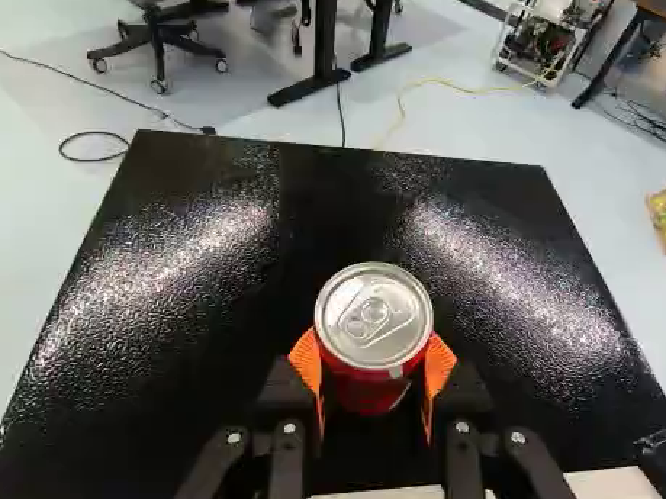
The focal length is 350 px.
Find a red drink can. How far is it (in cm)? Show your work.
Pixel: (375, 312)
Edges: (319, 350), (432, 324)
Apparent size = sqrt((432 - 319)^2 + (350 - 324)^2) = 116 px
Real size: about 5.4 cm
Distance = focal length * real size / apparent size = 350 * 5.4 / 116 = 16.3 cm
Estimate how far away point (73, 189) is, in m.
1.267
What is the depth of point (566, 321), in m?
0.310
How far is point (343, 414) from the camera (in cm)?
23.6
